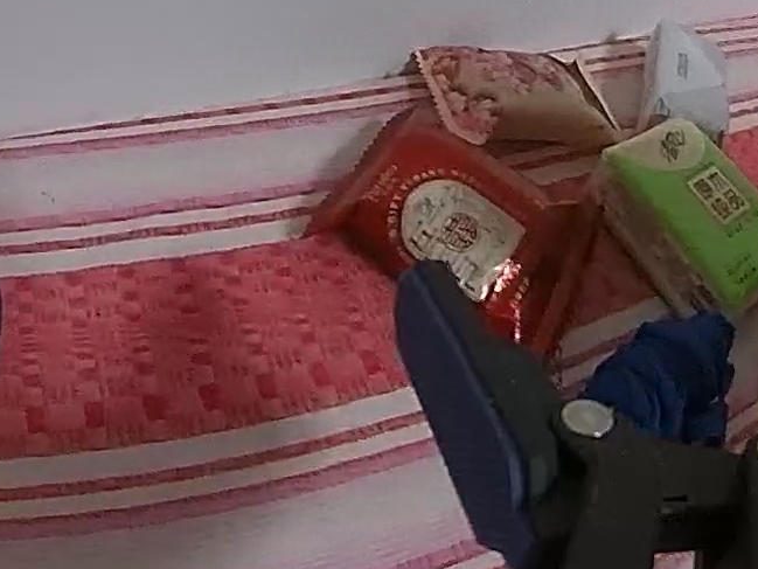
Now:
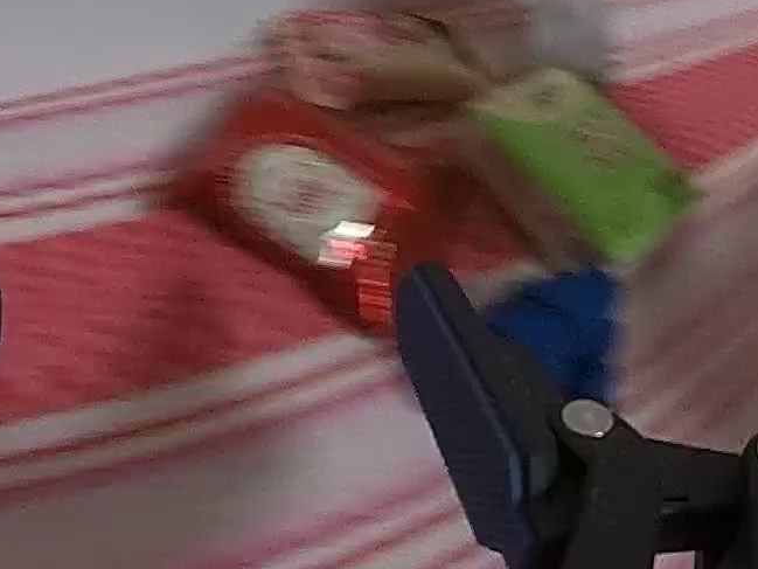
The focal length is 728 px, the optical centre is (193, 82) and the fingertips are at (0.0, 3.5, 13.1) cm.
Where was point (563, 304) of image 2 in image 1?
[675, 341]
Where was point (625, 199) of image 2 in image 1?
[738, 244]
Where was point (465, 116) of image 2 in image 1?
[598, 158]
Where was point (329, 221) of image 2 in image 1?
[482, 256]
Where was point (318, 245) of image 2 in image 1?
[476, 280]
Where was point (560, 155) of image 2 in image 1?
[680, 200]
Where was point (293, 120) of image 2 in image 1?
[441, 154]
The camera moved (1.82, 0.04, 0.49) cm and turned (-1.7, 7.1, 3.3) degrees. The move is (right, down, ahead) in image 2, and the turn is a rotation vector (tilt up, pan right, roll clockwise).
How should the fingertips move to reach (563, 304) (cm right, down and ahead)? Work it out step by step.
Same point in image 1: (675, 341)
Lens distortion: too large to triangulate
Estimated depth ≈ 14.6 cm
Right of the camera ≈ 8.5 cm
Down from the camera ≈ 5.1 cm
From the fingertips = (right, down, depth) − fingertips = (8.5, 5.1, 14.6) − (0.0, 3.5, 13.1) = (8.5, 1.6, 1.5) cm
Is that point where the fingertips would close? no
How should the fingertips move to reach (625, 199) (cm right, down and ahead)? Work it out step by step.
Same point in image 1: (738, 244)
Lens distortion: too large to triangulate
Estimated depth ≈ 17.2 cm
Right of the camera ≈ 11.8 cm
Down from the camera ≈ 3.2 cm
From the fingertips = (right, down, depth) − fingertips = (11.8, 3.2, 17.2) − (0.0, 3.5, 13.1) = (11.8, -0.3, 4.1) cm
Is that point where the fingertips would close? no
